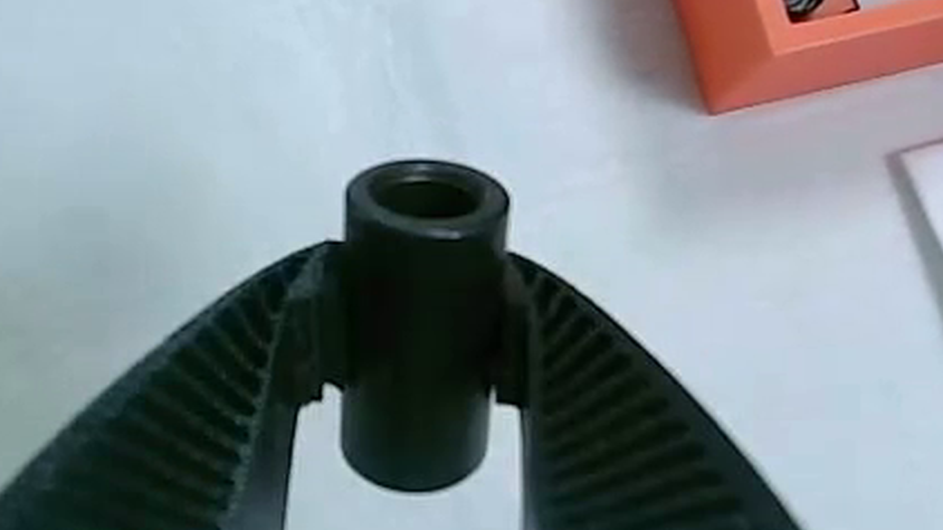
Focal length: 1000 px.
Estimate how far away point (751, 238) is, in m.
0.235
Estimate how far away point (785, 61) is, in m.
0.202
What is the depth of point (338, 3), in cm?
25.0
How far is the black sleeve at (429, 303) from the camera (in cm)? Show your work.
Physical span ≈ 4.6 cm
Edge pixels: (420, 493), (436, 163)
Apparent span = √((436 − 420)² + (493 − 163)²) = 330 px
Depth = focal length × physical span ÷ apparent span = 1000 × 4.6 ÷ 330 = 13.9 cm
